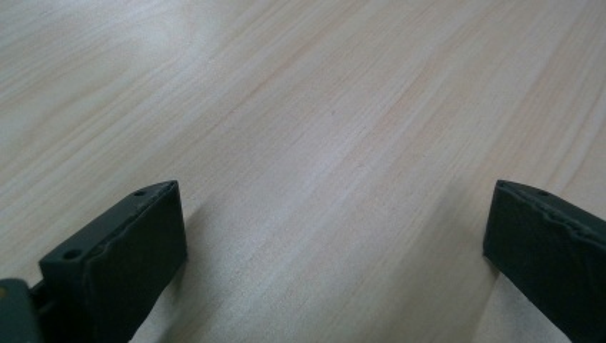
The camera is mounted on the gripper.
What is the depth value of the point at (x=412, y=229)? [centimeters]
approximately 11.7 cm
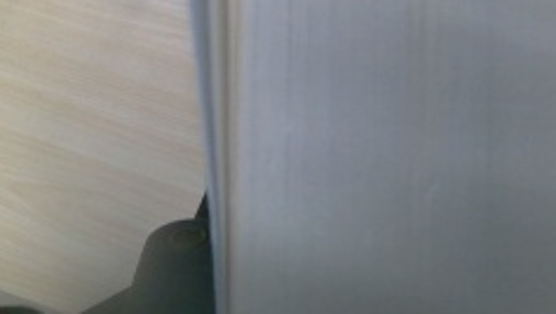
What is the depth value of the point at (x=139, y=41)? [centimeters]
approximately 32.9 cm
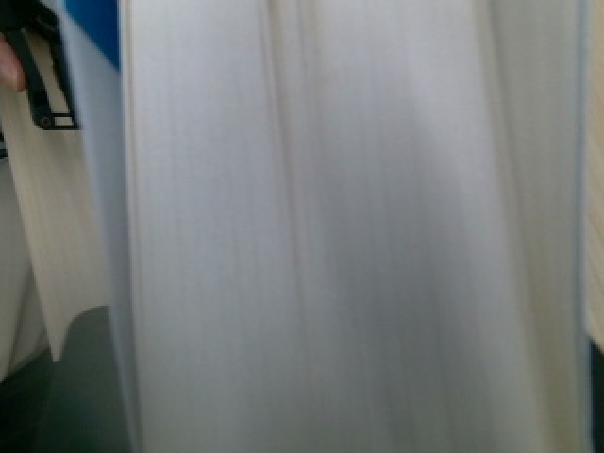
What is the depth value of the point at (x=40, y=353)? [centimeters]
approximately 39.6 cm
